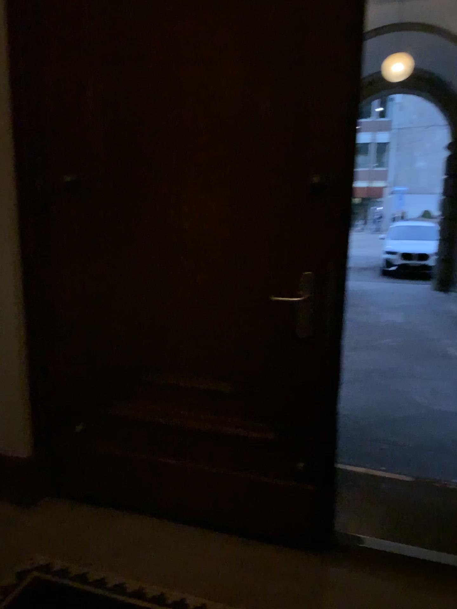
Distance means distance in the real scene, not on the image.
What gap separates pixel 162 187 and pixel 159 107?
30 cm

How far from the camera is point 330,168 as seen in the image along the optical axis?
1.74m

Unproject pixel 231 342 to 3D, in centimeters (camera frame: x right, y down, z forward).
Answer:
(1, 18, 200)

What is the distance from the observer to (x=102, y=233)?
2088mm

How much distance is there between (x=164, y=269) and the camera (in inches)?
80.2

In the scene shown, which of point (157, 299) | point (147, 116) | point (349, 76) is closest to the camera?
point (349, 76)

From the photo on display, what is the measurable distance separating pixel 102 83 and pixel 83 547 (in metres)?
1.83

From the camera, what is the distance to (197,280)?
2004 mm

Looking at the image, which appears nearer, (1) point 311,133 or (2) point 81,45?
(1) point 311,133

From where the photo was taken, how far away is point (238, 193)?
188cm

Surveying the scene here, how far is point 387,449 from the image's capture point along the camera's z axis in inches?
172

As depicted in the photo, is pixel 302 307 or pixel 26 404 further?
pixel 26 404

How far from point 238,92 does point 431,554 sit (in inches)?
74.1

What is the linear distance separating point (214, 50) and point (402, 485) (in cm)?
209

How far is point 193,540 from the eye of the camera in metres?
2.05

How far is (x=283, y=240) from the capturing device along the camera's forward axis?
185cm

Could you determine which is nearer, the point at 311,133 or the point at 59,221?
the point at 311,133

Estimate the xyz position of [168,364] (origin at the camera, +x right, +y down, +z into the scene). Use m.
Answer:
(-0.24, 0.28, 2.11)

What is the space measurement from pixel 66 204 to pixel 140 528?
140 centimetres

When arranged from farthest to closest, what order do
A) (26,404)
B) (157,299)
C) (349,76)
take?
(26,404) → (157,299) → (349,76)

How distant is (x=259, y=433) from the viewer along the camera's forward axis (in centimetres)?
201

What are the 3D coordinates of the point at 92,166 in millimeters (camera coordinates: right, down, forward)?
(-546, -532, 2041)

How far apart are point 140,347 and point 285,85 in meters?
1.17
